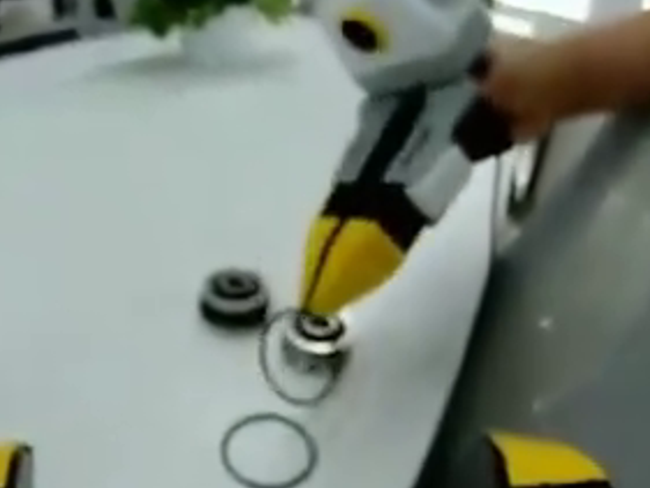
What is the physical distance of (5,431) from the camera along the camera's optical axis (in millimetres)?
196

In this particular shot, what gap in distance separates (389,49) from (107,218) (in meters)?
0.275

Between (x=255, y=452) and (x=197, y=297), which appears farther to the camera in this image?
(x=197, y=297)

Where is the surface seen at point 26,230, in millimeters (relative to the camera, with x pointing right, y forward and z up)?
(-243, 352, 10)

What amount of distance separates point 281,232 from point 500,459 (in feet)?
1.012

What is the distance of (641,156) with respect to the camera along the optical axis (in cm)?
28.3

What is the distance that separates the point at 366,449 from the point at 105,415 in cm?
13.1

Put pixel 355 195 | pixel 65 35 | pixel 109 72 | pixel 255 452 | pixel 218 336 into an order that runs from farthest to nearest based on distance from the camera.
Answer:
pixel 65 35 → pixel 109 72 → pixel 218 336 → pixel 355 195 → pixel 255 452

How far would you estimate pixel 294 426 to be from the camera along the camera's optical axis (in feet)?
0.767

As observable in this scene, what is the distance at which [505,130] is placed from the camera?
27.2 cm

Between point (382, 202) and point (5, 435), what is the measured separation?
0.709 feet

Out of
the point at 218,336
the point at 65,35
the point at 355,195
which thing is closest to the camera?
the point at 355,195

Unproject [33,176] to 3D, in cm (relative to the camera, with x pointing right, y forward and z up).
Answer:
(-29.4, 43.6, 6.7)

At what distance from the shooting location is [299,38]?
134.3cm

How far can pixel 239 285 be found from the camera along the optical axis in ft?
0.977

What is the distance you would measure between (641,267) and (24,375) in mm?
354

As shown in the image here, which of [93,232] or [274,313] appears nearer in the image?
[274,313]

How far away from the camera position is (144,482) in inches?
7.57

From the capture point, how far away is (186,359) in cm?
26.2

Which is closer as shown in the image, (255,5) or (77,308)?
(77,308)

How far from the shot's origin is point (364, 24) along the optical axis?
22.1 centimetres

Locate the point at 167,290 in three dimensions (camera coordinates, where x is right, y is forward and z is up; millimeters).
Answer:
(-103, 313, -31)

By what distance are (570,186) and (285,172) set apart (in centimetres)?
27.6
